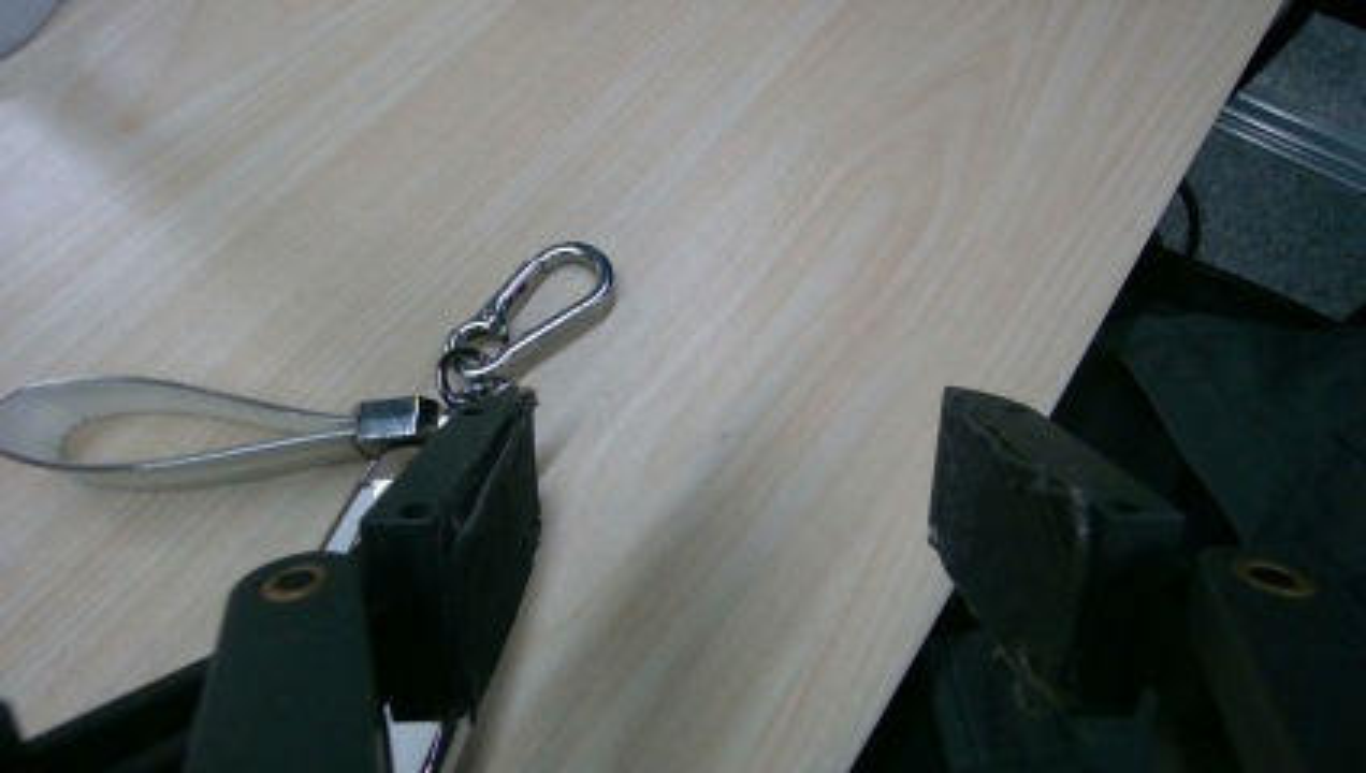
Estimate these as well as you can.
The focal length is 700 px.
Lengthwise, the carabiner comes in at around 47mm.
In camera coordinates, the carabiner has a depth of 161mm.
